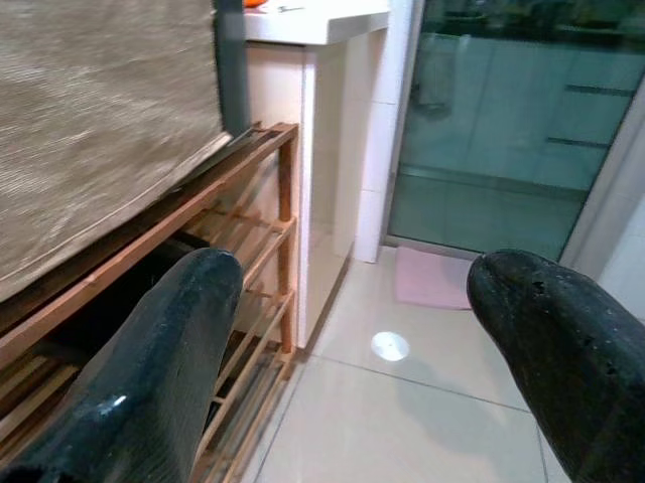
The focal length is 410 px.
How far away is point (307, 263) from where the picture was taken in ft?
2.787

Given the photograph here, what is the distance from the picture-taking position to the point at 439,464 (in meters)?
0.828

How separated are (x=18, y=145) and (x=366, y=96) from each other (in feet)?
2.954

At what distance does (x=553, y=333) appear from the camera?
72 millimetres

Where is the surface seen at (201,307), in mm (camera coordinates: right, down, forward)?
(-23, 13, 76)

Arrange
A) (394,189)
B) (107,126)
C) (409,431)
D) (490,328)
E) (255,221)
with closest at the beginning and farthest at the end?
1. (490,328)
2. (107,126)
3. (255,221)
4. (409,431)
5. (394,189)

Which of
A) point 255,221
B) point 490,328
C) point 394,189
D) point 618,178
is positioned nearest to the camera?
point 490,328

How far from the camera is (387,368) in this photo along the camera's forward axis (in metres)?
1.011

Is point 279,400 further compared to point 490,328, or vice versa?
point 279,400

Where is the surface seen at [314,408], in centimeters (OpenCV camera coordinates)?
(-1.6, 38.5, 92.1)

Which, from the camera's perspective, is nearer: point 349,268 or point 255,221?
point 255,221

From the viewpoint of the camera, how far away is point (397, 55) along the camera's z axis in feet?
3.506

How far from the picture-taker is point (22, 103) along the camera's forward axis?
250 mm

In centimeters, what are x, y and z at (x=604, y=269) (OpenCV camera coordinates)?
(79.9, 8.9, 115.1)

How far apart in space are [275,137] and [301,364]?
59.6 cm

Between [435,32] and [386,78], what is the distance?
24.2 centimetres

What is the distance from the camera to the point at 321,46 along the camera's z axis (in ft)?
2.108

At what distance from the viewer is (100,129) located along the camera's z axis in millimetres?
304

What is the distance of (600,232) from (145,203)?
1.283 m

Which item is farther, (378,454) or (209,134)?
(378,454)

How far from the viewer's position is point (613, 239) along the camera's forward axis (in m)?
1.126

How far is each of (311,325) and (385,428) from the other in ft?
0.914

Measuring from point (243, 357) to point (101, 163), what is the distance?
56.5cm
